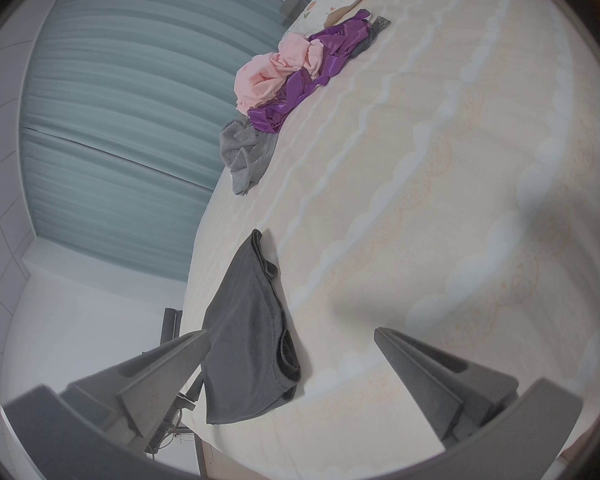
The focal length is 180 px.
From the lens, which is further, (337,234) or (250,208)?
(250,208)

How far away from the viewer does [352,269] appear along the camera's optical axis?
127 millimetres

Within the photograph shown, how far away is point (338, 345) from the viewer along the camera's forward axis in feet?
0.38

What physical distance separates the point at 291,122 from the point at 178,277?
2731 mm

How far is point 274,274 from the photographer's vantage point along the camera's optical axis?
0.20m

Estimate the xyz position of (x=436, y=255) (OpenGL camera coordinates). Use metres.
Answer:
(0.074, -0.008, -0.084)

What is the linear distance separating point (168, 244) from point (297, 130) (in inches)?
87.59

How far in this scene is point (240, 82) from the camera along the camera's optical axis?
1.016 ft

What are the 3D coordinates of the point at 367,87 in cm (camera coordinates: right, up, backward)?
(8.0, 17.6, -16.6)

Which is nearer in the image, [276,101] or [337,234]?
[337,234]

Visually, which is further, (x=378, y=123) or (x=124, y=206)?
(x=124, y=206)

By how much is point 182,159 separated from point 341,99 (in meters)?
1.62

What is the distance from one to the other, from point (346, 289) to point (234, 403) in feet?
0.63

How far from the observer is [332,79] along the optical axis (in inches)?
9.46

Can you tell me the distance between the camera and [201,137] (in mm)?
1243

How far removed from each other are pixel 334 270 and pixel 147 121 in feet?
5.83

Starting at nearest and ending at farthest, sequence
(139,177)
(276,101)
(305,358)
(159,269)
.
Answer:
(305,358) < (276,101) < (139,177) < (159,269)

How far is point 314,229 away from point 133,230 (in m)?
2.35

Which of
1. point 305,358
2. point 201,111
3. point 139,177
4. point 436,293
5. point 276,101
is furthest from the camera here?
point 139,177

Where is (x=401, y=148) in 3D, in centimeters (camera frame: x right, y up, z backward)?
(7.6, 6.8, -11.8)

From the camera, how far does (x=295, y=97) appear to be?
323 mm

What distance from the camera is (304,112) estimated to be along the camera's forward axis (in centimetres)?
29.0

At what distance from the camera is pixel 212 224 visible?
2.521 ft
